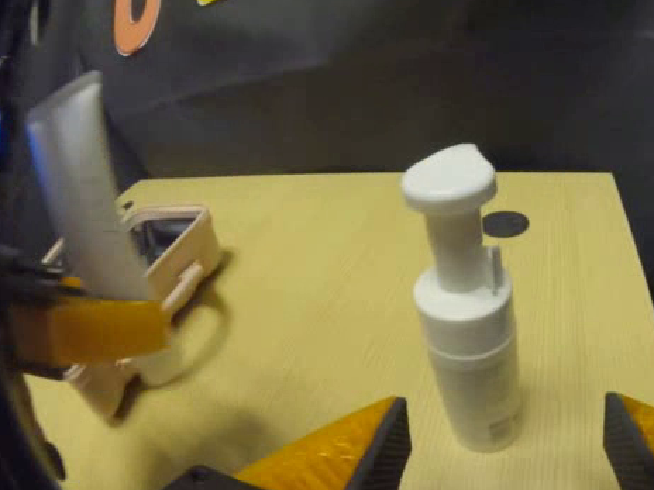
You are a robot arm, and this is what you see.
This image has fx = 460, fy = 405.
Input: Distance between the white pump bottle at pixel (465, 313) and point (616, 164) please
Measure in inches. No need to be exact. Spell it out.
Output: twenty-two inches
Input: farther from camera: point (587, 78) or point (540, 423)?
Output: point (587, 78)
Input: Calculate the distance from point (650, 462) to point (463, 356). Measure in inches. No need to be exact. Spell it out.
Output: five inches
